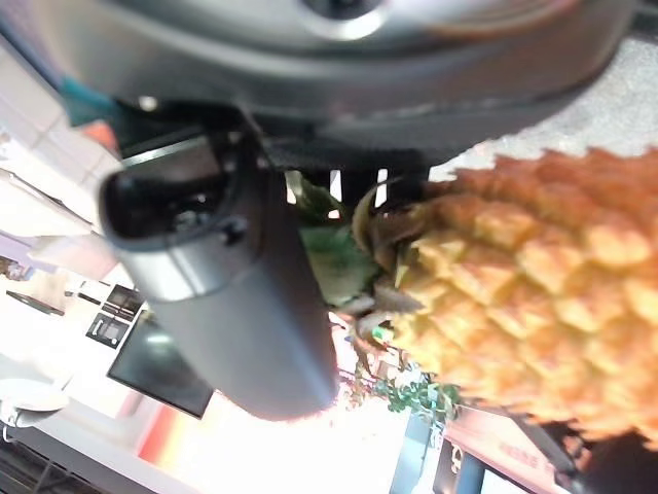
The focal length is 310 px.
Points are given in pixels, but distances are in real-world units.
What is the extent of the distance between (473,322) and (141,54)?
0.109 metres

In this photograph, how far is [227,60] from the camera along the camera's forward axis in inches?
1.73

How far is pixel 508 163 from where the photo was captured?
0.383 feet

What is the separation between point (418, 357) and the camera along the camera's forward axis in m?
0.125

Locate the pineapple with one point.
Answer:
[535,310]

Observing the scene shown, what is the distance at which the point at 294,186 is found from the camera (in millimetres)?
118

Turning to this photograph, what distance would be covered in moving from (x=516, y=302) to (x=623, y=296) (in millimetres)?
27

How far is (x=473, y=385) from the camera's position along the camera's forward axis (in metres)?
0.114

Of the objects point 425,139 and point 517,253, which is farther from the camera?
point 517,253

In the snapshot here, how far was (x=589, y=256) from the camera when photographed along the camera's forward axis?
89 millimetres

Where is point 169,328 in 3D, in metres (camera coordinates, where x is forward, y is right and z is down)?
(0.066, -0.034, 0.016)

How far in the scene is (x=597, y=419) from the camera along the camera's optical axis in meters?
0.101

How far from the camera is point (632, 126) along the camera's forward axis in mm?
568

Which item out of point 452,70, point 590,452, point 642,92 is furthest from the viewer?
point 642,92

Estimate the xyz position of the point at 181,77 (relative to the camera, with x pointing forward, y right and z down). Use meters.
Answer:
(0.047, -0.022, -0.027)

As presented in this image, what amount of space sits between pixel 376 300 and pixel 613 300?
7.2 cm

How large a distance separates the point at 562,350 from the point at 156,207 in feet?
0.384
